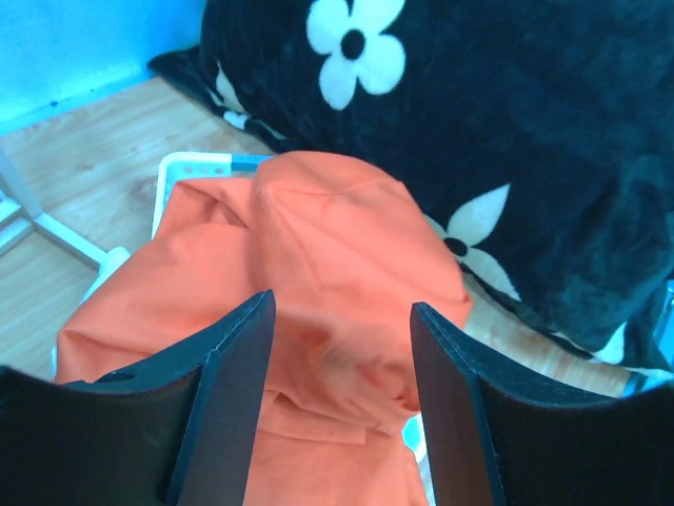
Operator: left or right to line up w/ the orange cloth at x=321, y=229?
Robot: Left.
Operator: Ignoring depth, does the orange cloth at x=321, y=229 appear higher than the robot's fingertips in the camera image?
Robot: Yes.
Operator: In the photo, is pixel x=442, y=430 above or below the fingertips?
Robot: Below.
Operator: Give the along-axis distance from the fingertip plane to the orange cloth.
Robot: 101 mm.
